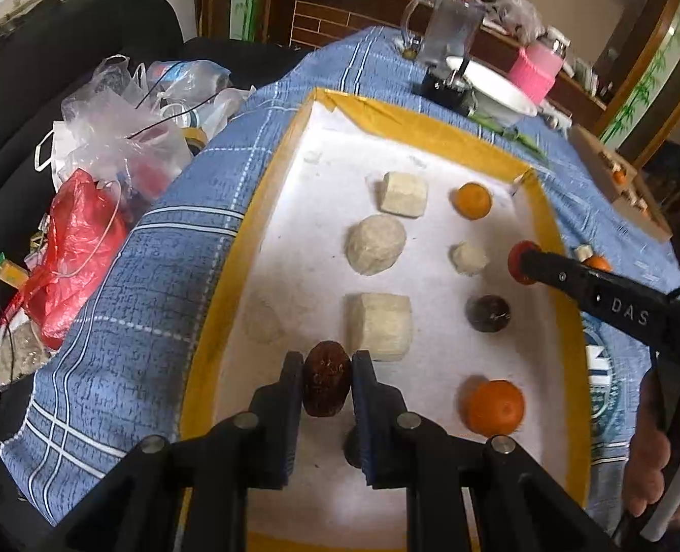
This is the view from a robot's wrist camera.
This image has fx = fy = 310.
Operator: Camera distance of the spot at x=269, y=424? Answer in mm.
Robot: approx. 77 mm
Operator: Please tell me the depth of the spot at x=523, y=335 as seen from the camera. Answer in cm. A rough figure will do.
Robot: approx. 20 cm
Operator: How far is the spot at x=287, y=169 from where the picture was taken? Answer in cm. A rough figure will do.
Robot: approx. 22 cm
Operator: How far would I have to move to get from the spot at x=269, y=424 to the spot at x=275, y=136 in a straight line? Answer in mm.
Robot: approx. 225 mm
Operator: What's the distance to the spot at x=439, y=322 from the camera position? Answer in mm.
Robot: approx. 192 mm
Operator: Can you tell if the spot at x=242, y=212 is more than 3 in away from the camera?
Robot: yep
